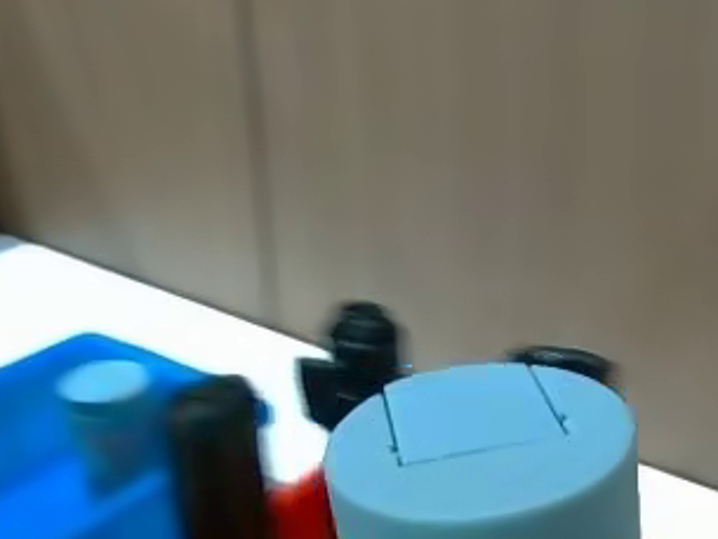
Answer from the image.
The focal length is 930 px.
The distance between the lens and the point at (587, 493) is 11.4 cm.
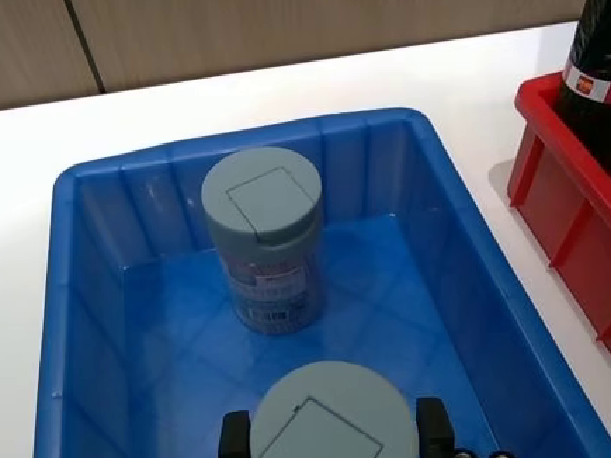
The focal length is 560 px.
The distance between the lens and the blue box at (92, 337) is 21.4 cm.
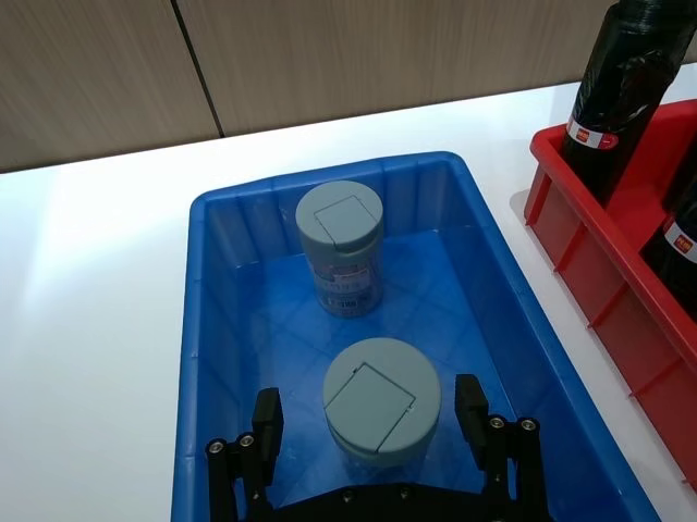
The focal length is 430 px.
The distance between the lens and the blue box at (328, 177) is 27.0 cm.
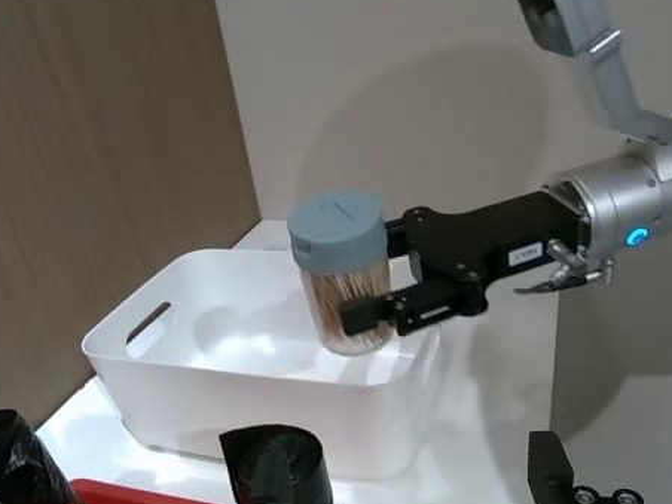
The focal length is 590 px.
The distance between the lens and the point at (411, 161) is 83.3 cm.
